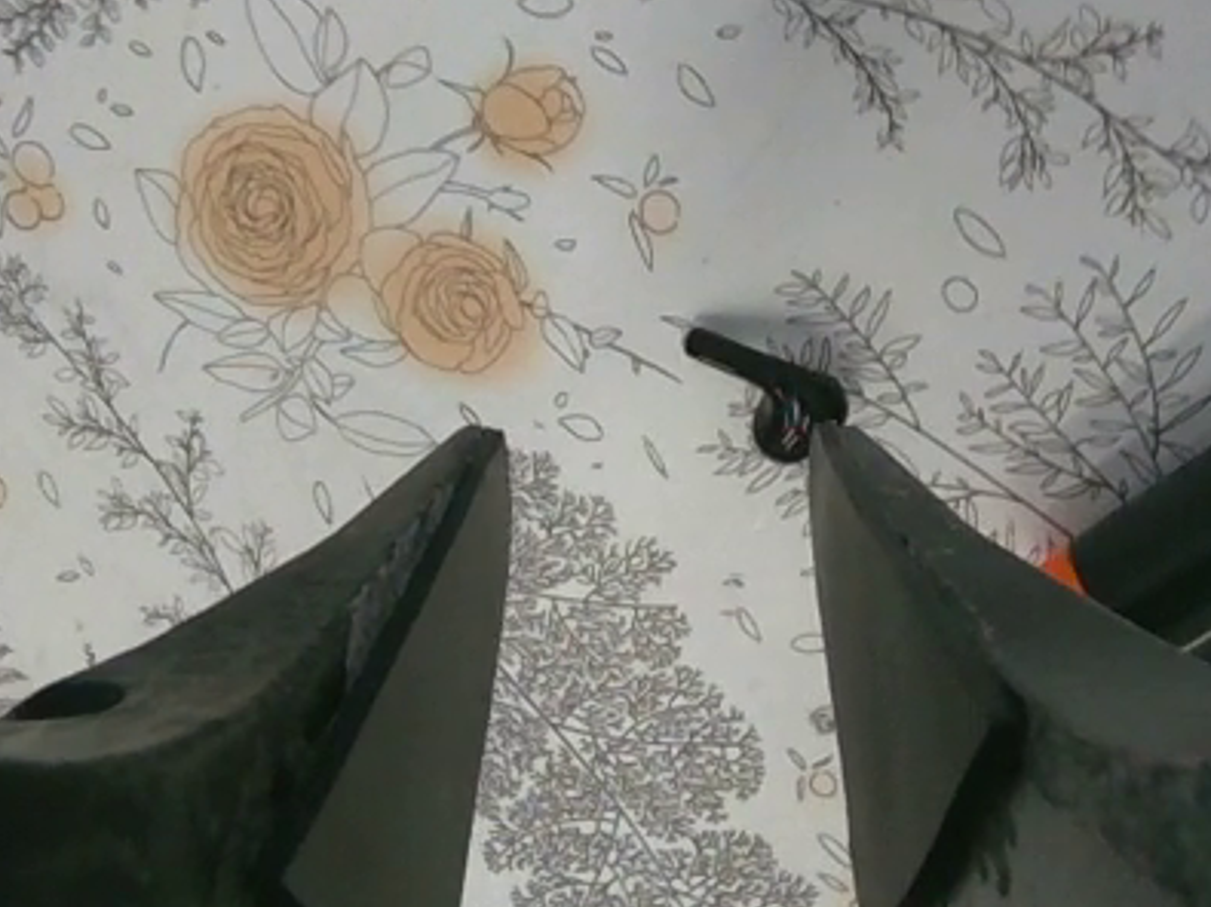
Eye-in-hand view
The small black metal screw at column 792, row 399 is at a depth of 237 mm.
